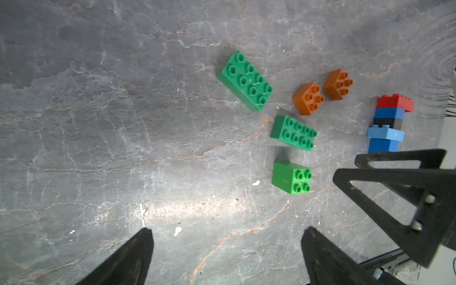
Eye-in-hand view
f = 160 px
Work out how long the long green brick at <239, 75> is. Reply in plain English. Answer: Around 2.4in, longest side.
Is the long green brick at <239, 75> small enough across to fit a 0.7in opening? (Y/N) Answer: N
